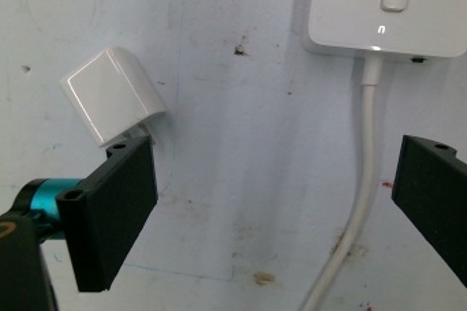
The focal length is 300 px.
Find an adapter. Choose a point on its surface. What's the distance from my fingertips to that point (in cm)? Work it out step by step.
Where the fingertips would meet: at (273, 167), depth ~ 11.4 cm
Adapter: at (112, 93), depth ~ 18.2 cm
Forward = object depth - fingertip depth = 18.2 - 11.4 = 6.8 cm
Right of the fingertips ~ -9.4 cm
Down from the fingertips ~ -4.1 cm
Total distance = sqrt(forward**2 + right**2 + down**2) = sqrt(6.8**2 + (-9.4)**2 + (-4.1)**2) = 12.3 cm
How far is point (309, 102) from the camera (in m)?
0.196
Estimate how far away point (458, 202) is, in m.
0.077
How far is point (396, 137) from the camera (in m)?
0.195
